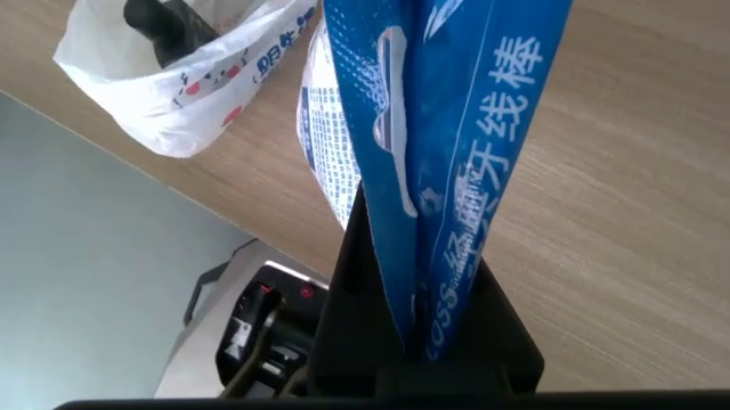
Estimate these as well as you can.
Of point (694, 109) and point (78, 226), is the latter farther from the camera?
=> Yes
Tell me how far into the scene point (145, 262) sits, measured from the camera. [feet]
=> 4.2 feet
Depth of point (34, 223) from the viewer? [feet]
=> 4.4 feet
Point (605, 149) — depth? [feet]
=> 1.2 feet
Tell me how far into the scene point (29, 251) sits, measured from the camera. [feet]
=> 4.3 feet
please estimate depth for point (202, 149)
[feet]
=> 1.3 feet
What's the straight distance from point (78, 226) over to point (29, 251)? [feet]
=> 0.6 feet
